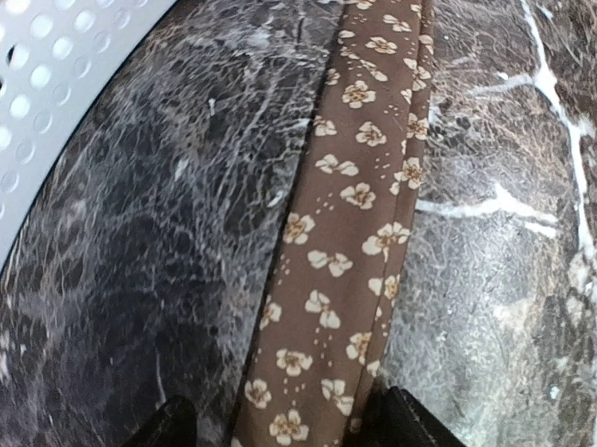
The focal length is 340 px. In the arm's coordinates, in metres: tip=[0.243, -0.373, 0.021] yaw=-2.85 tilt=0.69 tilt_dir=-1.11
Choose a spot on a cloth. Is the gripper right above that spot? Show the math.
Cloth: at (321, 337)
Spot straight below the gripper: (290, 411)
Error right in the image ≈ 0.009 m
Error up in the image ≈ 0.023 m
Image right, in the arm's axes = (cos(yaw), sin(yaw)) = (cos(-2.85), sin(-2.85)) = (-0.958, -0.287)
Image up, in the arm's axes = (-sin(yaw), cos(yaw)) = (0.287, -0.958)
Move = error right * image right + error up * image up = 0.009 * (-0.958, -0.287) + 0.023 * (0.287, -0.958) = (-0.002, -0.025) m
Goal = tip + move = (0.243, -0.373) + (-0.002, -0.025) = (0.241, -0.398) m
Distance to move = sqrt((-0.002)^2 + (-0.025)^2) = 0.025 m
Lined up (within 0.02 m)? 0.025 >= 0.02, so no
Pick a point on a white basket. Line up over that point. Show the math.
White basket: at (49, 45)
Spot straight below the gripper: (290, 411)
Error right in the image ≈ -0.088 m
Error up in the image ≈ 0.127 m
Image right, in the arm's axes = (cos(yaw), sin(yaw)) = (cos(-2.85), sin(-2.85)) = (-0.958, -0.287)
Image up, in the arm's axes = (-sin(yaw), cos(yaw)) = (0.287, -0.958)
Move = error right * image right + error up * image up = -0.088 * (-0.958, -0.287) + 0.127 * (0.287, -0.958) = (0.121, -0.096) m
Goal = tip + move = (0.243, -0.373) + (0.121, -0.096) = (0.364, -0.469) m
Distance to move = sqrt(0.121^2 + (-0.096)^2) = 0.154 m
Lined up already (within 0.02 m)? 0.154 >= 0.02, so no
